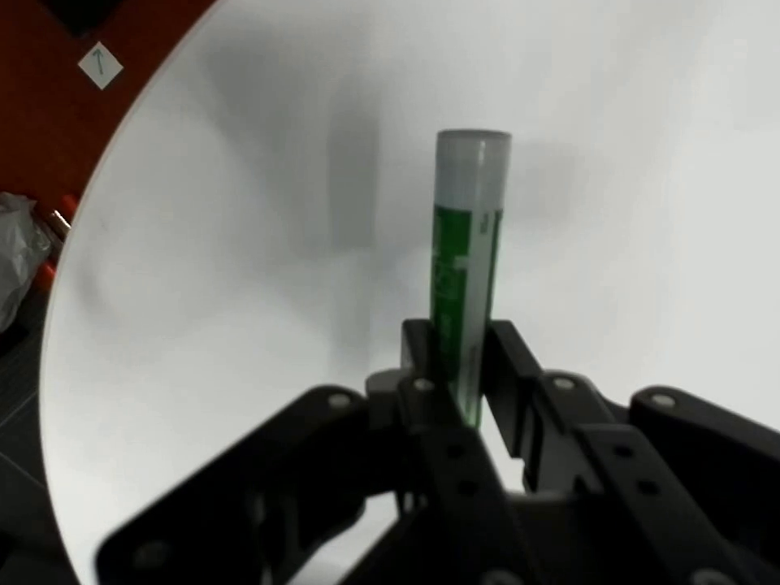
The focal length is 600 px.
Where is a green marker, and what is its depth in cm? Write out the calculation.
Pixel: (471, 149)
Endpoints: (431, 274), (493, 279)
Apparent size = sqrt((493 - 431)**2 + (279 - 274)**2) = 62 px
Real size ~ 1.5 cm
Distance from the camera = focal length * real size / apparent size = 600 * 1.5 / 62 = 14.5 cm
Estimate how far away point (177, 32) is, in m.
0.886
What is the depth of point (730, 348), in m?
0.264
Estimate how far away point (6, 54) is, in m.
0.905
